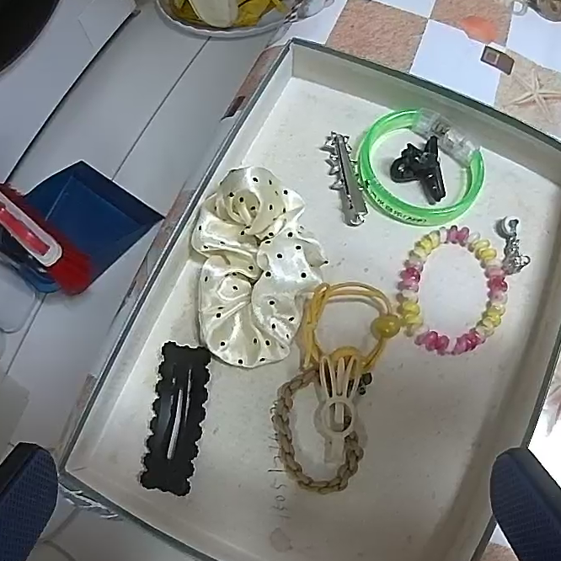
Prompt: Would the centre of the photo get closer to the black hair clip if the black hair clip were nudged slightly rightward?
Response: yes

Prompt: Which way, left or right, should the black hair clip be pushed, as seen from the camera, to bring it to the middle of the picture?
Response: right

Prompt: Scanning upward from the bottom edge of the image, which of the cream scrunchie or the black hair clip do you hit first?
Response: the black hair clip

